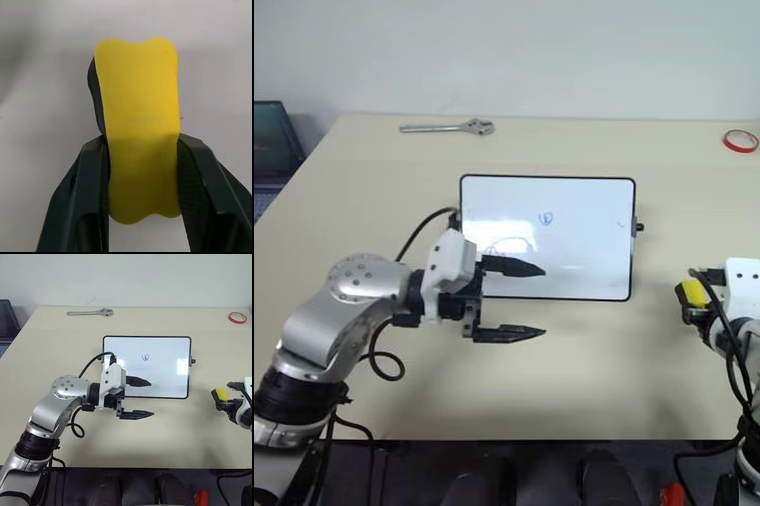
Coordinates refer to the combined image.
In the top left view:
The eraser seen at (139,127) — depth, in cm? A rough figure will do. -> 9 centimeters from the camera.
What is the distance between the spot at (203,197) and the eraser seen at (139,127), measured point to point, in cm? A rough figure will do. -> Just about 3 centimeters.
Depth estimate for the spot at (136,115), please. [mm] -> It's roughly 86 millimeters from the lens.
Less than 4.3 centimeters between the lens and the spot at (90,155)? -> No
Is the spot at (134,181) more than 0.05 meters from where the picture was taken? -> Yes
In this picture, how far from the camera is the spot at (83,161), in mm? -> It's 74 millimeters away.
